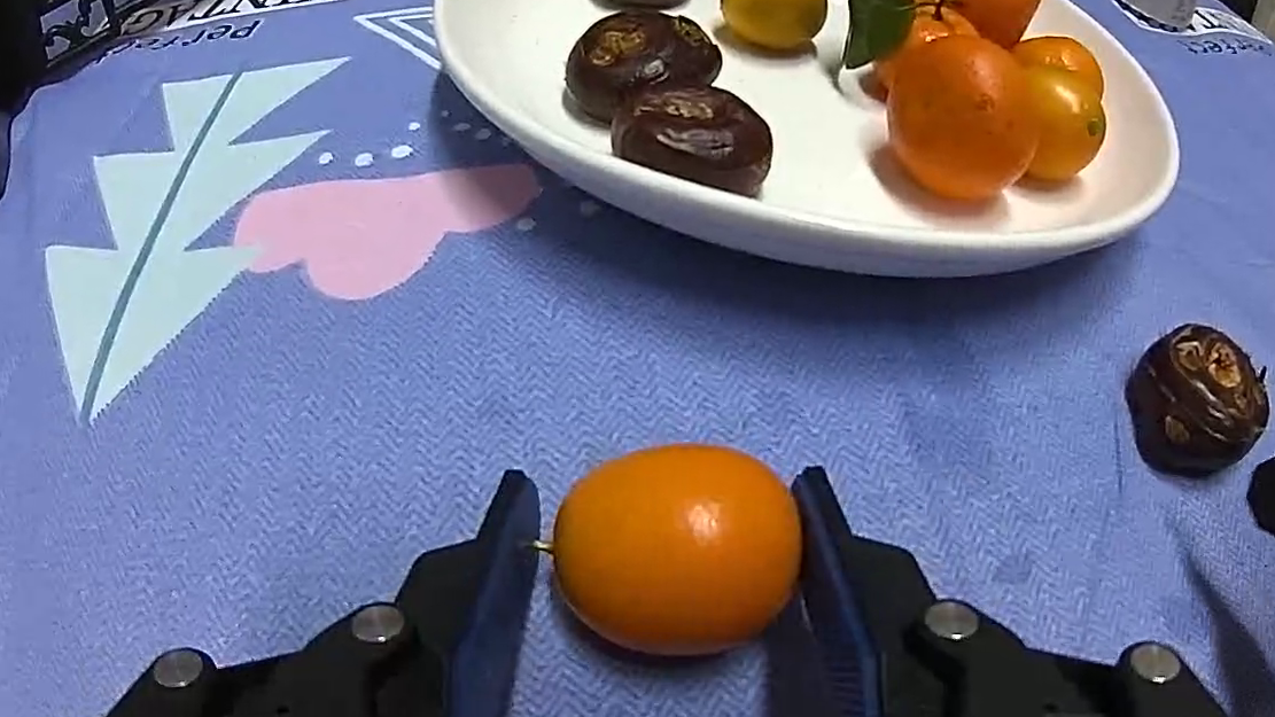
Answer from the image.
**Treating the image as a 2D array with row 0 at the bottom, is the yellow fruit at (776, 2) in a lower-numbered row than the orange at (679, 546)?
A) yes
B) no**
B

**In a nearest-first ordering of the orange at (679, 546) and the yellow fruit at (776, 2) by distance from the camera, would placing the yellow fruit at (776, 2) first be correct or wrong?
A) correct
B) wrong**
B

**Which would a tape measure from the camera show a bigger reading for, the yellow fruit at (776, 2) or the orange at (679, 546)?
A) the yellow fruit
B) the orange**
A

**If paint floods the photo upward from the bottom, does the yellow fruit at (776, 2) stay clear of it longer than the orange at (679, 546)?
A) no
B) yes**
B

